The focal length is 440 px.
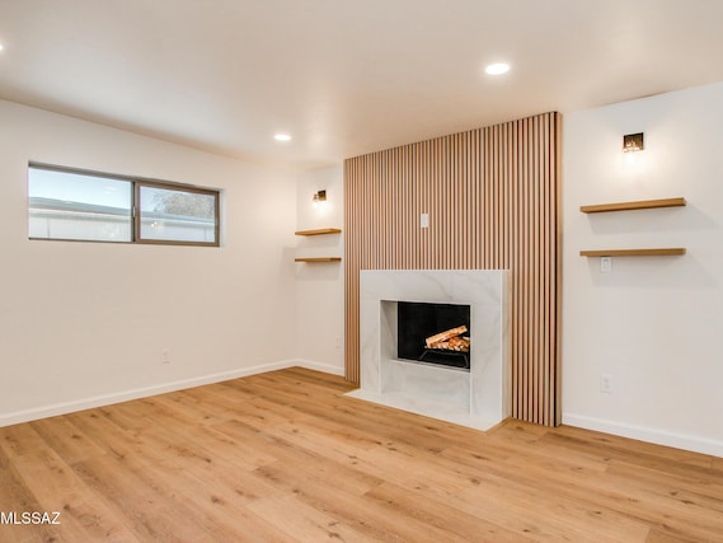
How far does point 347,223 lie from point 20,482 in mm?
3540

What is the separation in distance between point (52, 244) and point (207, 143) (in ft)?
5.40

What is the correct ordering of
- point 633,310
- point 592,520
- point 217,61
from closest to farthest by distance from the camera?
point 592,520
point 217,61
point 633,310

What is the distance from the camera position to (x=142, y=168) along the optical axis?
4.12 m

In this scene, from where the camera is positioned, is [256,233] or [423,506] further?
[256,233]

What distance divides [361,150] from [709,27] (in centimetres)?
293

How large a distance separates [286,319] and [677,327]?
3.95 metres

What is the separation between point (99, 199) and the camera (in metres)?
3.93

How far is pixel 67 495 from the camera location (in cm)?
230

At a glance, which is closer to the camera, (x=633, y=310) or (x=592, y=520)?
(x=592, y=520)

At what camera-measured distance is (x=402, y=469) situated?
263cm

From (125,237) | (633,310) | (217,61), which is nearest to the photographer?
(217,61)

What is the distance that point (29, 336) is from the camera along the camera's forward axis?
3.40m

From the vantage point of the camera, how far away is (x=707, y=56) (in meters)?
2.57

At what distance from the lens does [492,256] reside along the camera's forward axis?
3.78 metres

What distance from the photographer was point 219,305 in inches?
186

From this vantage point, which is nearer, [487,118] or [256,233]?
[487,118]

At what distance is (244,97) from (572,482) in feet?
10.8

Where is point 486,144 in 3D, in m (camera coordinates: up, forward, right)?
(1.11, 3.81, 1.09)

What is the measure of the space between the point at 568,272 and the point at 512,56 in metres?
1.72

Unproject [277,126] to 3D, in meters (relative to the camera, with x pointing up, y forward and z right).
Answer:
(1.27, 3.81, -0.74)

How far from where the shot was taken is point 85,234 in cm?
381

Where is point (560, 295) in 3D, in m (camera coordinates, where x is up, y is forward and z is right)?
(-0.19, 3.48, 1.58)
